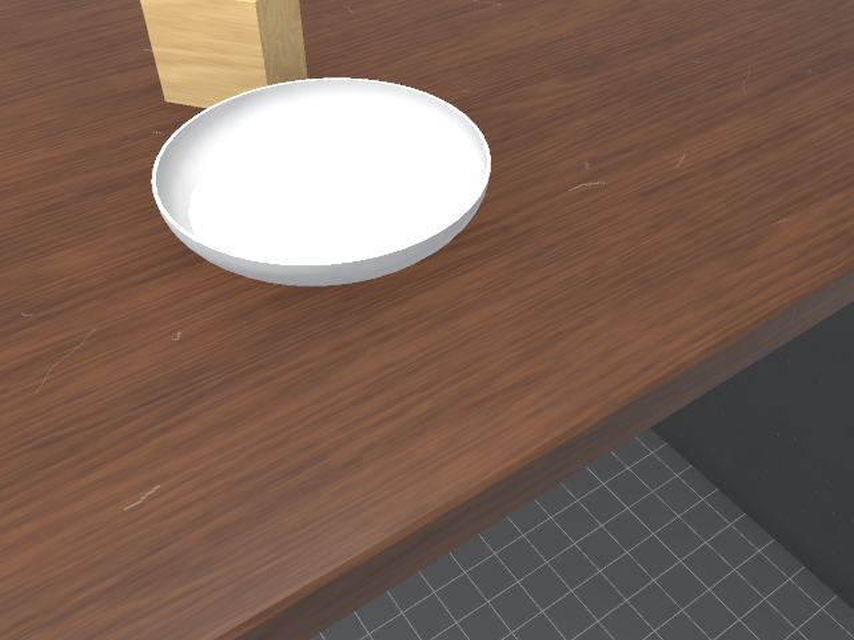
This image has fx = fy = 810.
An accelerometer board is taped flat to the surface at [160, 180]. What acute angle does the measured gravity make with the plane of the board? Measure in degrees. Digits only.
15
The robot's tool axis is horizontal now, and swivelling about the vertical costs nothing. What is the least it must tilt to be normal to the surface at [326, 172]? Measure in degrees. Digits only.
90
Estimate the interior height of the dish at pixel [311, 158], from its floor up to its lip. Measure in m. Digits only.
0.02
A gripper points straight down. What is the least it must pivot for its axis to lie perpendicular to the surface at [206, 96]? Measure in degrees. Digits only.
90
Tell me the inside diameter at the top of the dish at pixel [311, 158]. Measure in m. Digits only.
0.14
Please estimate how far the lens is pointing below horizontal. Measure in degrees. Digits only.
44
